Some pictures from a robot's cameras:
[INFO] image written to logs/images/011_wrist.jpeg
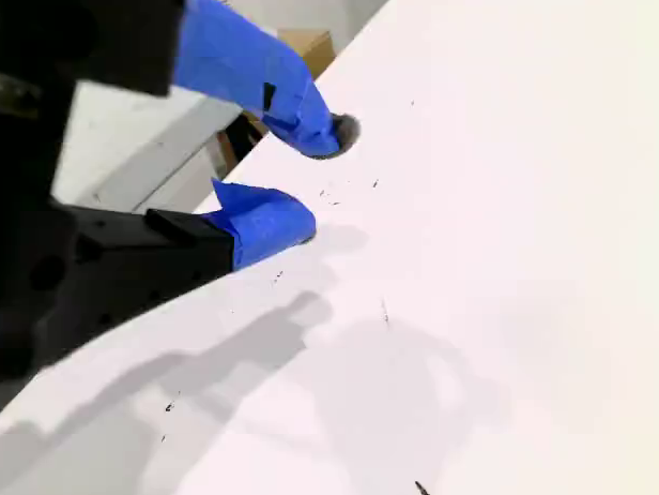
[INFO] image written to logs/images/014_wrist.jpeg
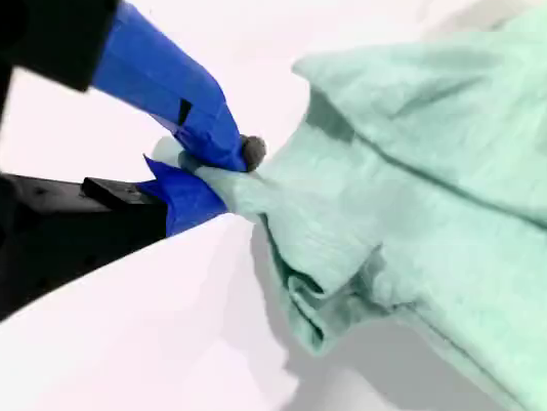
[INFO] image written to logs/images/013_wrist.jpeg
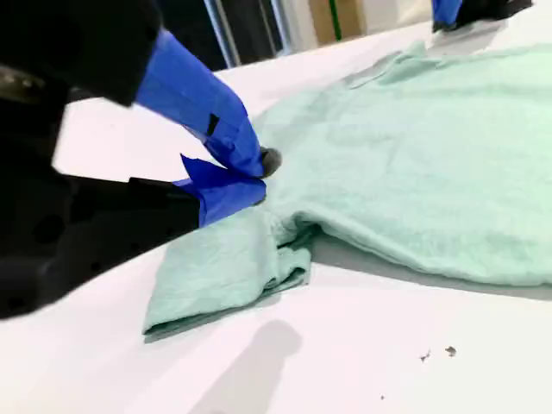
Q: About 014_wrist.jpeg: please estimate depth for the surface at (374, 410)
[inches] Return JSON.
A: {"estimate_in": 5.7}
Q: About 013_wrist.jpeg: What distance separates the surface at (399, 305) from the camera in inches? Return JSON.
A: {"estimate_in": 5.0}
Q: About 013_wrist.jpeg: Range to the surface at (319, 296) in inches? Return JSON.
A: {"estimate_in": 5.5}
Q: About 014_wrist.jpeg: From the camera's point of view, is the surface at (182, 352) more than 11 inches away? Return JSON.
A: {"estimate": false}
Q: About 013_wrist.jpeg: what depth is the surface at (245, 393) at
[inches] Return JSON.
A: {"estimate_in": 4.6}
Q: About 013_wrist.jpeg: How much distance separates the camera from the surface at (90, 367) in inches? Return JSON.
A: {"estimate_in": 5.8}
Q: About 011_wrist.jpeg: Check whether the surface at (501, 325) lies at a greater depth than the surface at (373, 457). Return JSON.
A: {"estimate": true}
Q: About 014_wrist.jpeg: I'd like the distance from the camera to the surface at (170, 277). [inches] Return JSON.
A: {"estimate_in": 9.0}
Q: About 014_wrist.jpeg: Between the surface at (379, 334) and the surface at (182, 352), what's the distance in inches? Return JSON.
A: {"estimate_in": 3.7}
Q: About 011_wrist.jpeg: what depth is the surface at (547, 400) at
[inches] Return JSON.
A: {"estimate_in": 4.8}
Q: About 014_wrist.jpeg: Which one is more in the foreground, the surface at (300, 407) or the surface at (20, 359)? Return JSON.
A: {"estimate": "surface at (300, 407)"}
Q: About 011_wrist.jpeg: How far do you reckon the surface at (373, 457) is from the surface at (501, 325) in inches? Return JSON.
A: {"estimate_in": 2.3}
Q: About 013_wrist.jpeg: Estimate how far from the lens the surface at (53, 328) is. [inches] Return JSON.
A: {"estimate_in": 6.8}
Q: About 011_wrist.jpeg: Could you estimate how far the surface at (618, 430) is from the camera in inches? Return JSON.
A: {"estimate_in": 4.4}
